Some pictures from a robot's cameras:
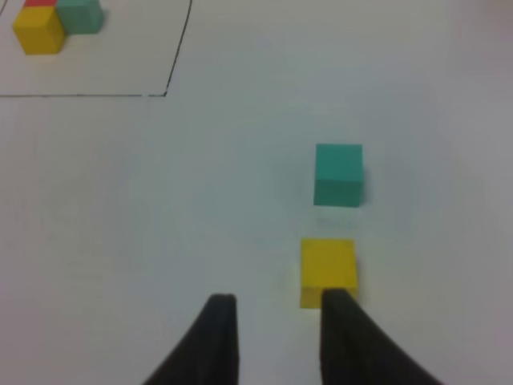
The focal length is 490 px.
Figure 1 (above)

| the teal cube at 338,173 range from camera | 40.9 cm. |
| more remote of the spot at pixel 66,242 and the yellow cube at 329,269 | The spot at pixel 66,242. |
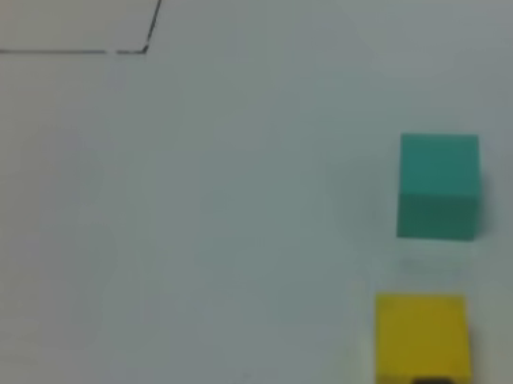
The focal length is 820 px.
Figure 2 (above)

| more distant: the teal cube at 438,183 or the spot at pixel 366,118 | The spot at pixel 366,118. |
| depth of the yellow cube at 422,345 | 35.5 cm. |
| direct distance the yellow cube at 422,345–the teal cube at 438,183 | 8.9 cm. |
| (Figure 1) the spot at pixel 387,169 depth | 45.6 cm. |
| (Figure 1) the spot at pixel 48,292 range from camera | 39.2 cm. |
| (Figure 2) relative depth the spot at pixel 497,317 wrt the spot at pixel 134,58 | -14.4 cm. |
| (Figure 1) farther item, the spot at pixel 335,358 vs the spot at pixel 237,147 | The spot at pixel 237,147. |
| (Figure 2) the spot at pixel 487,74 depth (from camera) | 50.4 cm. |
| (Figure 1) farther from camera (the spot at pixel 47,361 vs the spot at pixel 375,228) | The spot at pixel 375,228. |
